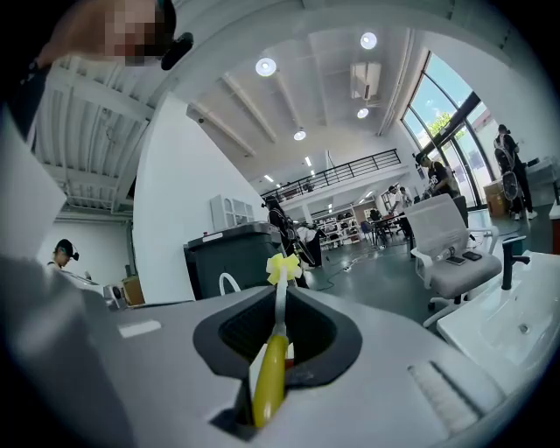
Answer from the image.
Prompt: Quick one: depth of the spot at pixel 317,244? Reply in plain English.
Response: 3.31 m.

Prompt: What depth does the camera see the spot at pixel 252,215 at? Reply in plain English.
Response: It's about 2.81 m away.

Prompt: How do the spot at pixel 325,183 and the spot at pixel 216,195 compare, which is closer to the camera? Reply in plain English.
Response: Looks like the spot at pixel 216,195.

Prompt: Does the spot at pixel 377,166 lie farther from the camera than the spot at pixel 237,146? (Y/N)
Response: N.

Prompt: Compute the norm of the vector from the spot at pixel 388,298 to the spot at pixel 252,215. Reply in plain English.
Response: Estimated: 2.67 m.

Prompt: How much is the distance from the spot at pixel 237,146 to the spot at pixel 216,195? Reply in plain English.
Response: Approximately 4.68 m.

